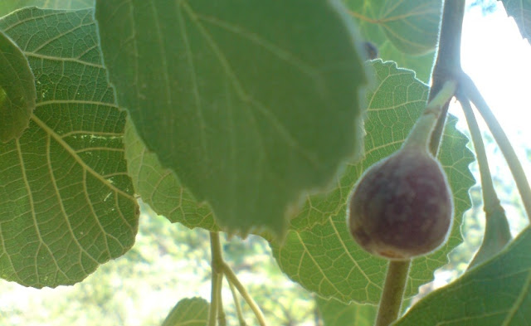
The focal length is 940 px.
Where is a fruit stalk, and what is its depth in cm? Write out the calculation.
Position in the image: (429, 118)
Edge pixels: (411, 148), (452, 81)
Span in pixels = √((452 − 411)² + (148 − 81)²) = 79 px
Physical span ≈ 1.6 cm
Depth = focal length × physical span / span in pixels = 940 × 1.6 / 79 = 19.0 cm
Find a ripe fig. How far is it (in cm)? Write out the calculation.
Position in the image: (405, 197)
Edge pixels: (382, 256), (450, 84)
Span in pixels = √((450 − 382)² + (256 − 84)²) = 185 px
Physical span ≈ 3.7 cm
Depth = focal length × physical span / span in pixels = 940 × 3.7 / 185 = 18.8 cm
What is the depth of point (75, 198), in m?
0.279
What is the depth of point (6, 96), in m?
0.243
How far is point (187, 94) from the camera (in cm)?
17.7
